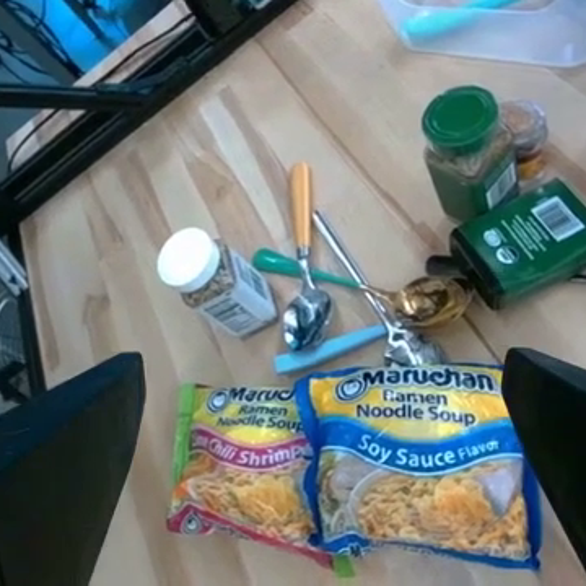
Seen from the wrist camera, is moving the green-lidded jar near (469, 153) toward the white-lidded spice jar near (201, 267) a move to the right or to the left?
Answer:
Left
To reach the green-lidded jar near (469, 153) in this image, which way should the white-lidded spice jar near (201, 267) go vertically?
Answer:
Up
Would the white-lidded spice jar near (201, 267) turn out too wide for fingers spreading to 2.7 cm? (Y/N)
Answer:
Y
